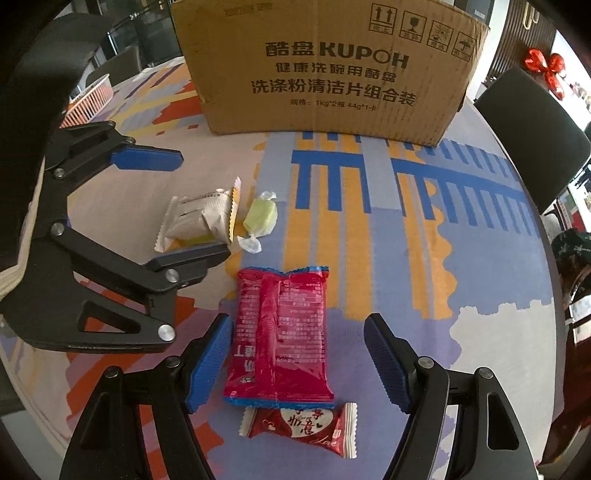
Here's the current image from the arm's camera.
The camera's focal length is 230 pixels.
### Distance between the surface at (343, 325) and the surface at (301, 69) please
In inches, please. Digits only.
7.2

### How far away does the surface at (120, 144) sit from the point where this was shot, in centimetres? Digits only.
10.1

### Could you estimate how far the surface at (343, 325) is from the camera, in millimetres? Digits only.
129

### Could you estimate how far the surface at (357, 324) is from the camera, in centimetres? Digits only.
12.9

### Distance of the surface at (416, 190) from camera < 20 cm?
Yes.

